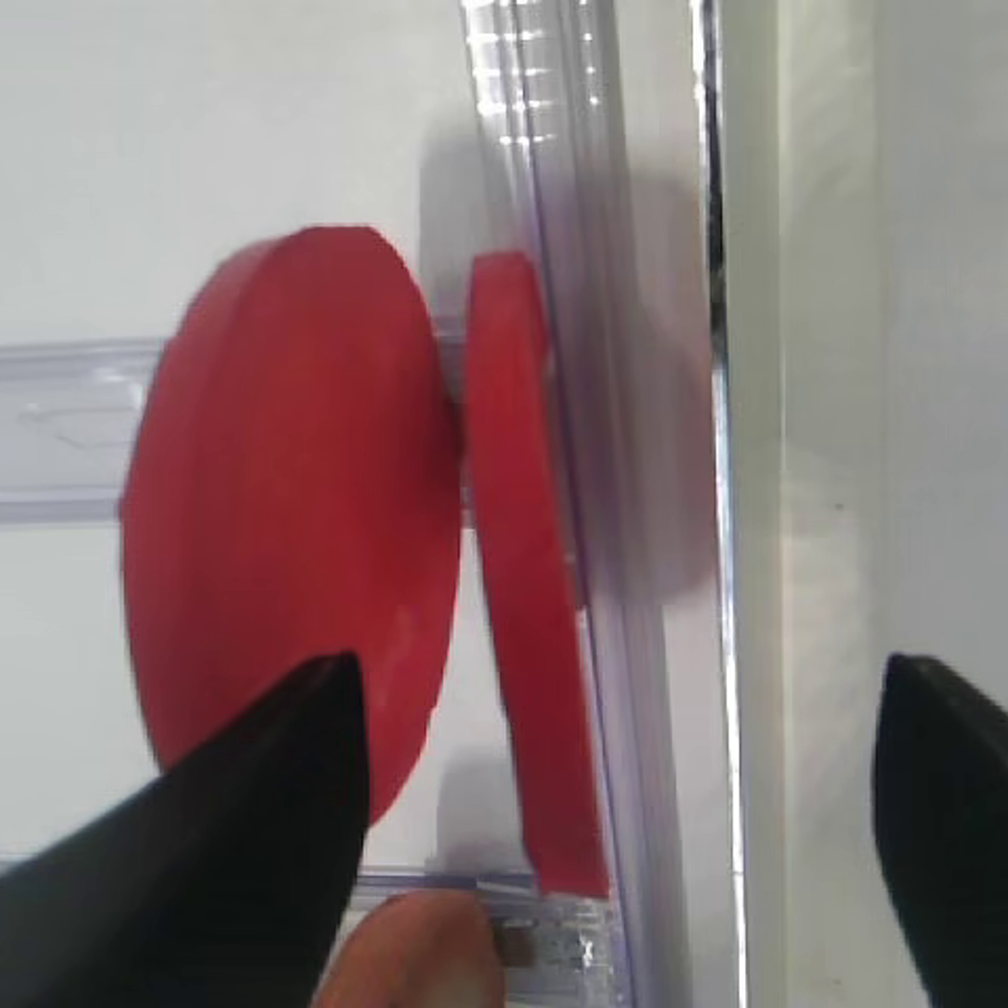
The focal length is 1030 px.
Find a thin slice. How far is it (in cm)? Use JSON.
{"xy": [526, 628], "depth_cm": 10.5}
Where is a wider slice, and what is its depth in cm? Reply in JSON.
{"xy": [284, 526], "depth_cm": 11.2}
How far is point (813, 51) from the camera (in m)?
0.149
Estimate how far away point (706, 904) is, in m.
0.223
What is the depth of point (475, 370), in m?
0.112
